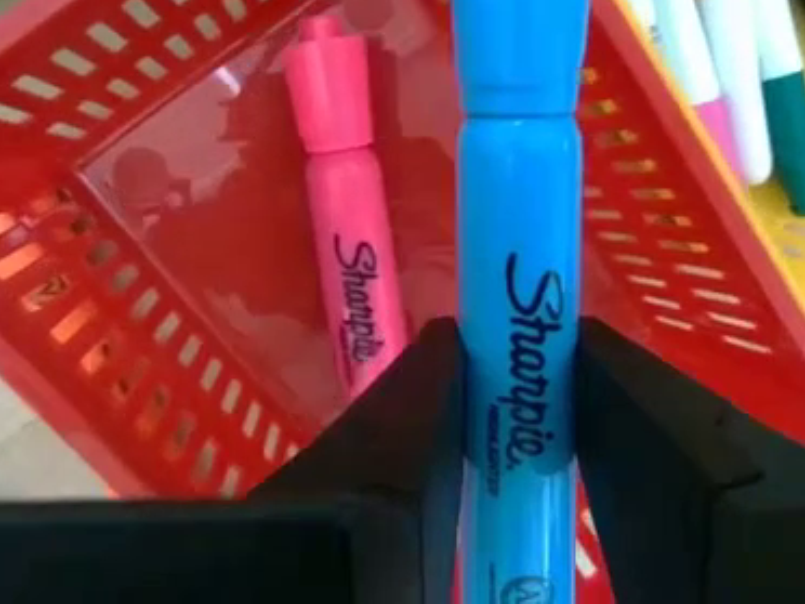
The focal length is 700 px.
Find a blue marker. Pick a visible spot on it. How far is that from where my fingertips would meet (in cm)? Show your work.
Where the fingertips would meet: pixel (508, 343), depth ≈ 11.0 cm
Blue marker: pixel (518, 150), depth ≈ 8.0 cm
Forward = object depth − fingertip depth = 8.0 − 11.0 = -3.0 cm
Right of the fingertips ≈ -0.2 cm
Down from the fingertips ≈ -2.7 cm
Distance = √(forward² + right² + down²) = √((-3.0)² + (-0.2)² + (-2.7)²) = 4.0 cm
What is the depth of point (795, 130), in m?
0.180
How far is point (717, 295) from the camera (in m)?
0.144
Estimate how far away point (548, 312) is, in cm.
8.4
